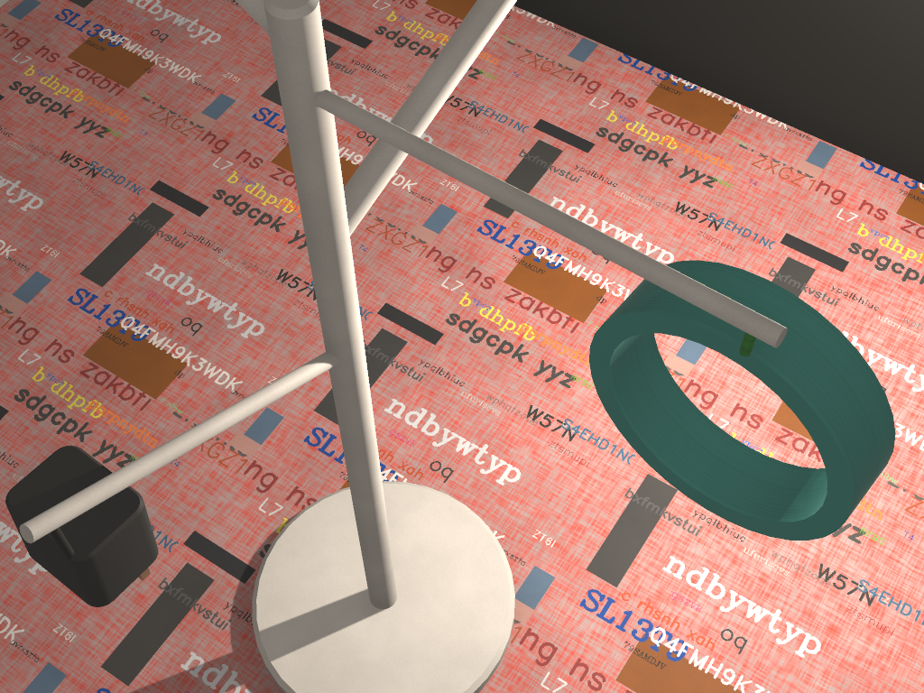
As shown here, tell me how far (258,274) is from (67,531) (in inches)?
18.21

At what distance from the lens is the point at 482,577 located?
0.747m

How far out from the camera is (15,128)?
967 mm

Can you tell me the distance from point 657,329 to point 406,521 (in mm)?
427

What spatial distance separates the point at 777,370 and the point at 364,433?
0.263m

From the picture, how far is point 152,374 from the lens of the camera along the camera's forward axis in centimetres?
84.4

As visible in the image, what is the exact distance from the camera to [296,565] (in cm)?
75.3

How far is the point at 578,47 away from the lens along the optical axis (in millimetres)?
1010

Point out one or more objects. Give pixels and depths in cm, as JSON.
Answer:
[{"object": "charger", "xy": [93, 536], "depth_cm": 44.0}]

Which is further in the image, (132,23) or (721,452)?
(132,23)

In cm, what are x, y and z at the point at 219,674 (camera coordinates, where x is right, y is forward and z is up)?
(-13.9, 73.1, -18.8)

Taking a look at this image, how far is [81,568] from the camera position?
43.9cm

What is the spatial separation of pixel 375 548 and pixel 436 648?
0.092m

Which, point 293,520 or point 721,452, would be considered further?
point 293,520

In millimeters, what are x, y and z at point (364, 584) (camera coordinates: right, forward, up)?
(-57, 746, -139)

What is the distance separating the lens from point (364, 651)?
0.723 m

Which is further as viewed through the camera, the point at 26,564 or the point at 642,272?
the point at 26,564

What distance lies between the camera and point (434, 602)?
73.9 centimetres
